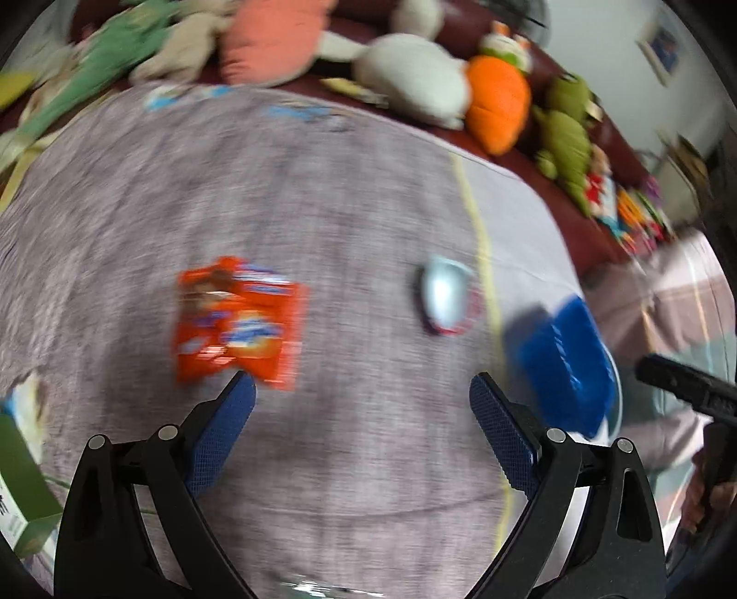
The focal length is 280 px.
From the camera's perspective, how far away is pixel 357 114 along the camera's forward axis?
0.38m

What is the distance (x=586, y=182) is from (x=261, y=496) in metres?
1.16

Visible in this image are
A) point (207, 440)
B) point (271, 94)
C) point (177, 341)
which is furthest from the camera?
point (271, 94)

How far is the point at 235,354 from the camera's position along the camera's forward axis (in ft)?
0.52

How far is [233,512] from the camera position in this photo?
12.6cm

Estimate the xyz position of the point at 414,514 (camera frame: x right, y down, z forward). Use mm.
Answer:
(39, 158, 161)

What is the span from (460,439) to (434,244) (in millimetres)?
198

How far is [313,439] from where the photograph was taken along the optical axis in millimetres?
171

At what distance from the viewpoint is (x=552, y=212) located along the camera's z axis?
66.7 cm

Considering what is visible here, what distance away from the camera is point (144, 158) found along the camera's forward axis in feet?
0.73

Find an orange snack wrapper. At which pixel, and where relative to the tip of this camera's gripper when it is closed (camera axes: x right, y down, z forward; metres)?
(237, 318), offset (-0.073, -0.023, 0.028)

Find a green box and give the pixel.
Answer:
[21, 479]

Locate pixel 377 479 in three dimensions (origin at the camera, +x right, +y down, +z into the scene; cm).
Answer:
(1.2, 12.6, 16.9)

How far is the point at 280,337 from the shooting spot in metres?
0.17

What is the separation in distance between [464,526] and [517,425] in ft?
0.58

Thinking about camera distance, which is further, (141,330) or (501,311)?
(501,311)

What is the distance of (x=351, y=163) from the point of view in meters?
0.32

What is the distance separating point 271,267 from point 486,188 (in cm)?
36.4

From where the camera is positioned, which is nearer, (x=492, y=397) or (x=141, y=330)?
(x=492, y=397)
